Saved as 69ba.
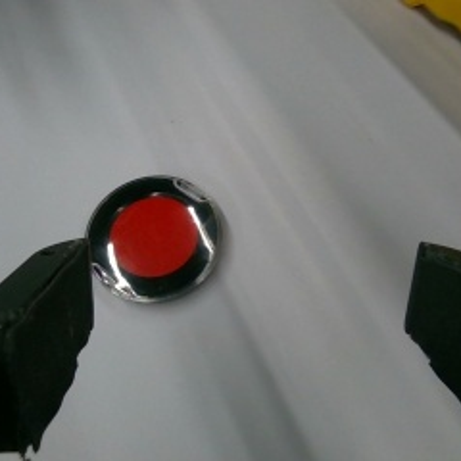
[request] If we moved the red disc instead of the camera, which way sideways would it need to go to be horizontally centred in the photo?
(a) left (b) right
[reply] b
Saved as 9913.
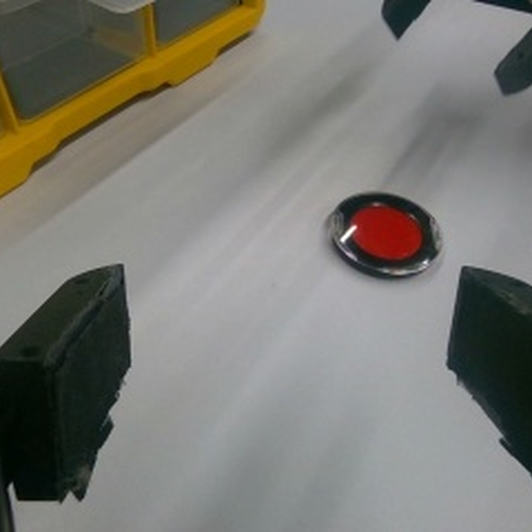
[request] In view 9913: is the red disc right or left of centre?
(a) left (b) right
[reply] b
